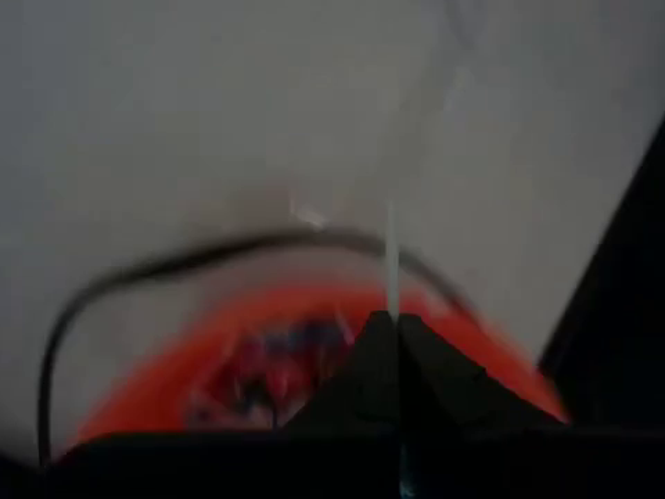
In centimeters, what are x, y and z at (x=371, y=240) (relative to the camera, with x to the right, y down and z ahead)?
(2.6, -0.6, 28.4)

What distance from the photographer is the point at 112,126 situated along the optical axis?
0.25 metres

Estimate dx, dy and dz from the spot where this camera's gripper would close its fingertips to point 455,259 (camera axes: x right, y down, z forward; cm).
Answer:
(6.6, -1.3, 18.8)

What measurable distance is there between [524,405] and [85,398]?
0.27 meters

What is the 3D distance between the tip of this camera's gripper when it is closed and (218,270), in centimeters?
17.9

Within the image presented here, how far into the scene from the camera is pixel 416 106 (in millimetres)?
281

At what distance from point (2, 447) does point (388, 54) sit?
1.030ft

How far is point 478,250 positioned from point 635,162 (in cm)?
14.3

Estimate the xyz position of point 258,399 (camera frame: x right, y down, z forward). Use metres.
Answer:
(-0.042, 0.087, 0.262)

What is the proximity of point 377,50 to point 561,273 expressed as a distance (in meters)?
0.20

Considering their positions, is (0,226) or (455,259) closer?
(0,226)

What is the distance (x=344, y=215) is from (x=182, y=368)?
130mm

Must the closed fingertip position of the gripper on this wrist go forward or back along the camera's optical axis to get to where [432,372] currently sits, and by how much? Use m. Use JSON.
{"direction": "back", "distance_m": 0.037}

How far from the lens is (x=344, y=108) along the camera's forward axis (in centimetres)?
27.2

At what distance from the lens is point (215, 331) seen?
267 mm

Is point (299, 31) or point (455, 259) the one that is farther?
point (455, 259)

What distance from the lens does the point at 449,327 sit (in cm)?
29.3

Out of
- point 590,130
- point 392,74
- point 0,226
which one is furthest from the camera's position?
point 590,130

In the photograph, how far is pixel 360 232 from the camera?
282mm

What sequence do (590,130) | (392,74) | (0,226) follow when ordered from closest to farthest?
(0,226) → (392,74) → (590,130)

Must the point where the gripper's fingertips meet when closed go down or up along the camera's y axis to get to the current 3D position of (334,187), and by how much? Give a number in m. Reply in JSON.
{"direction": "up", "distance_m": 0.058}

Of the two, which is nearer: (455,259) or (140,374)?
(140,374)

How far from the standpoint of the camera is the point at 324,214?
276mm

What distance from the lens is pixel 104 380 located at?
260mm

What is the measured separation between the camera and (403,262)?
29.0 cm

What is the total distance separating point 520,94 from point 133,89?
239mm

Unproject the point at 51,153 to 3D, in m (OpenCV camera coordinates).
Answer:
(-0.148, -0.051, 0.244)
